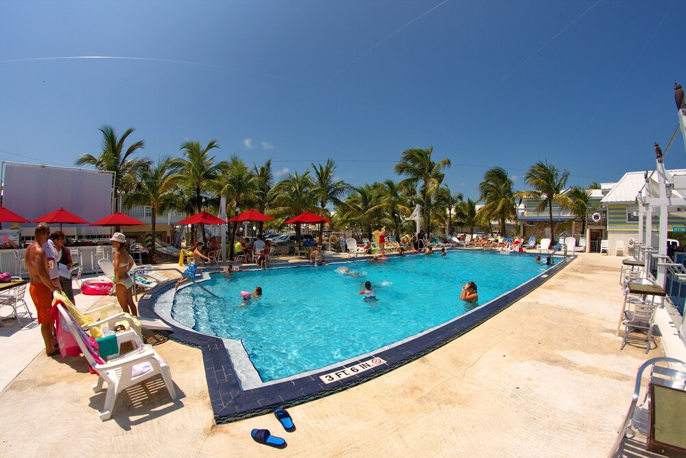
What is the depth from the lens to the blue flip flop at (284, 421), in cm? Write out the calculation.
Edge pixels: (277, 409), (293, 431)
Actual size across the line of sight ~ 25.2 cm
Size in pixels = sqrt((293 - 277)**2 + (431 - 409)**2) = 27 px
Focal length ~ 300 px
Depth = focal length * actual size / size in pixels = 300 * 25.2 / 27 = 280.0 cm
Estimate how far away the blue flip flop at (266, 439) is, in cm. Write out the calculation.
Edge pixels: (250, 433), (286, 443)
Actual size across the line of sight ~ 30.6 cm
Size in pixels = sqrt((286 - 250)**2 + (443 - 433)**2) = 37 px
Depth = focal length * actual size / size in pixels = 300 * 30.6 / 37 = 248.1 cm
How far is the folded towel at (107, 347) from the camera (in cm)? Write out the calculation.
Edge pixels: (98, 350), (118, 344)
Actual size across the line of sight ~ 24.4 cm
Size in pixels = sqrt((118 - 98)**2 + (350 - 344)**2) = 21 px
Depth = focal length * actual size / size in pixels = 300 * 24.4 / 21 = 348.6 cm
